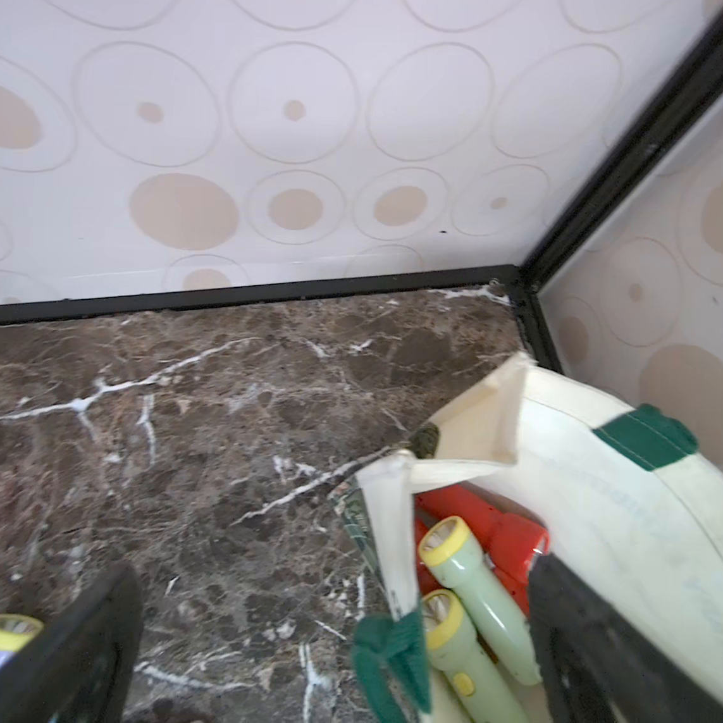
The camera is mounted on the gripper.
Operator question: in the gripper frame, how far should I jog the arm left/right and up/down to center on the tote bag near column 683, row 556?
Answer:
right: 212 millimetres / down: 138 millimetres
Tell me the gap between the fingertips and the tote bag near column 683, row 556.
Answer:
279 millimetres
